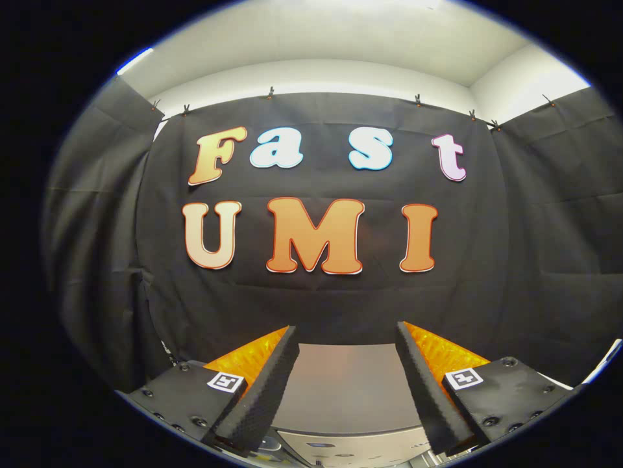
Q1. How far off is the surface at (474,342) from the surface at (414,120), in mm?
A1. 1358 mm

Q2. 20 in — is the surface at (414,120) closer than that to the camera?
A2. no

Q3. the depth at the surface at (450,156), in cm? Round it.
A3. 77 cm

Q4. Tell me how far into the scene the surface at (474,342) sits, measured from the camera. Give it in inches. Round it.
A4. 26 in

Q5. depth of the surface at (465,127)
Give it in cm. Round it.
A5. 78 cm

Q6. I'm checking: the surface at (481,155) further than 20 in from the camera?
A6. yes

